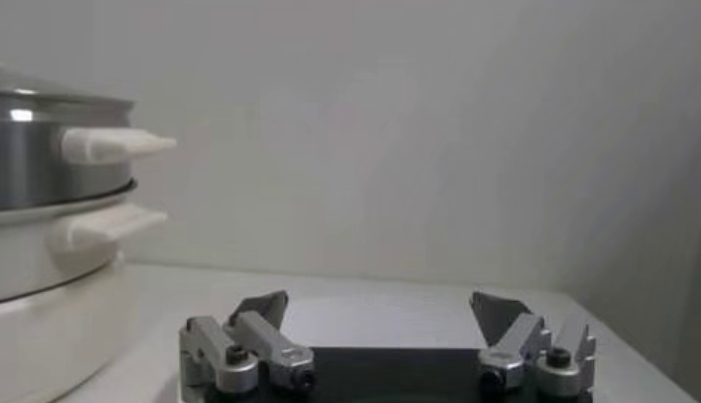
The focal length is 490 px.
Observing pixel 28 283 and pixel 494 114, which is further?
pixel 494 114

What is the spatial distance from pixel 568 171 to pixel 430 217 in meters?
0.199

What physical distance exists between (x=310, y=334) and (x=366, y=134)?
292mm

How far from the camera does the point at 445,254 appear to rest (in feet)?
2.228

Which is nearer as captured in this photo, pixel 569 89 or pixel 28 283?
pixel 28 283

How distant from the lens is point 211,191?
0.671 m

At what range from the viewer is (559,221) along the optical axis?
669 mm

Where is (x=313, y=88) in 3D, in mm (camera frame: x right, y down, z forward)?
(-49, -152, 647)

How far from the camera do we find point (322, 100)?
0.649 meters

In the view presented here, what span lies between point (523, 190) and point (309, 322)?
1.183ft

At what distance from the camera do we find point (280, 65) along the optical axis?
644mm

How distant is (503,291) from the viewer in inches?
26.22

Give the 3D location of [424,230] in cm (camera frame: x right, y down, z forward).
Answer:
(10.3, 4.0, 67.4)

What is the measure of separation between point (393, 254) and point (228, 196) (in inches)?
9.50

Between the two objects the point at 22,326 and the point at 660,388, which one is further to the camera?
the point at 660,388

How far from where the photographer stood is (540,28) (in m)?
0.626

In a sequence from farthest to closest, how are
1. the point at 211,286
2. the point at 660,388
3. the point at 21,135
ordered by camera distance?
1. the point at 211,286
2. the point at 660,388
3. the point at 21,135

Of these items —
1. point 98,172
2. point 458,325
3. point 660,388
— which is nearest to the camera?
point 98,172

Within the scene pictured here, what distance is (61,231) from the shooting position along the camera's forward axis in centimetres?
32.8

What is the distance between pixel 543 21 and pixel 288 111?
0.357 metres

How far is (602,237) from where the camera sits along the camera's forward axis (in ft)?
2.207

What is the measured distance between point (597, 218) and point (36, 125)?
65.7 cm

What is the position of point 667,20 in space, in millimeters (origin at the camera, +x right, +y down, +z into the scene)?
(418, -239, 620)
